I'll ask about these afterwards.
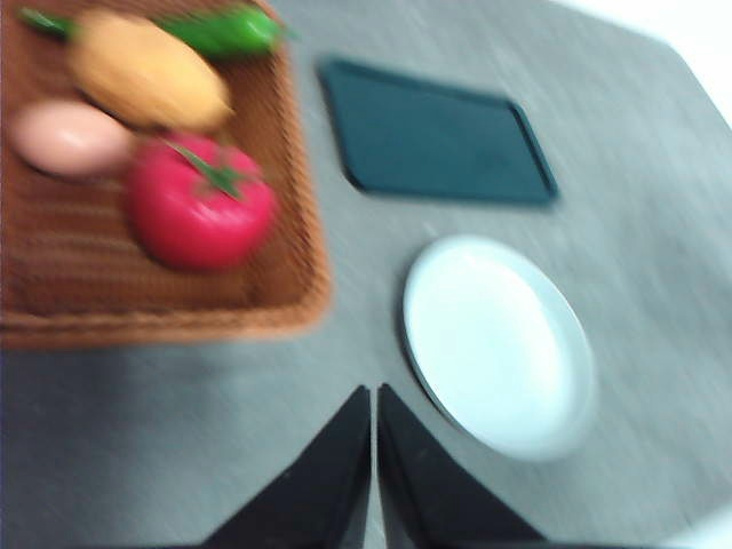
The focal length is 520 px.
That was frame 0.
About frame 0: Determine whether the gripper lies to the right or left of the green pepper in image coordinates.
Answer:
right
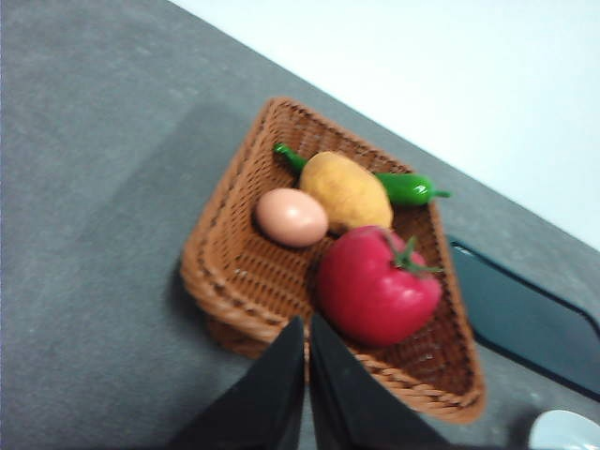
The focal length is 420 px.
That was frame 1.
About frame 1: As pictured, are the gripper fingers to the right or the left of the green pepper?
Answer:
left
